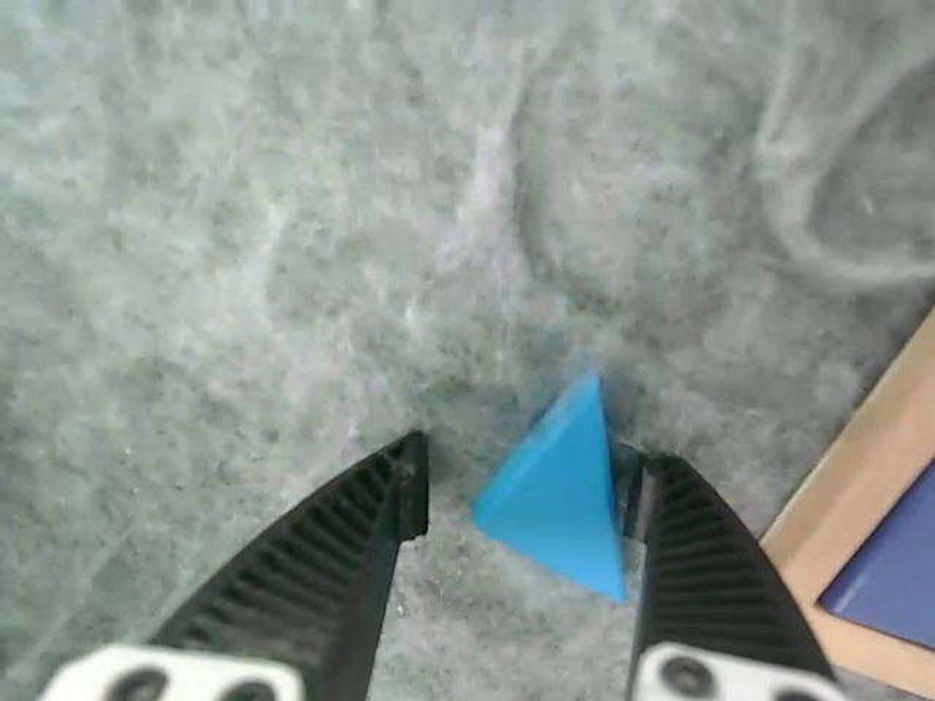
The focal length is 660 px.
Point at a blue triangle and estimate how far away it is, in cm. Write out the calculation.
Position in the image: (563, 473)
Edges: (473, 506), (615, 486)
Span in pixels = √((615 - 473)² + (506 - 486)²) = 143 px
Real span ≈ 2.6 cm
Depth = focal length × real span / span in pixels = 660 × 2.6 / 143 = 12.0 cm
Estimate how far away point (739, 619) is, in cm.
8.3
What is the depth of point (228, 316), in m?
0.11
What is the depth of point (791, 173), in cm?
10.0
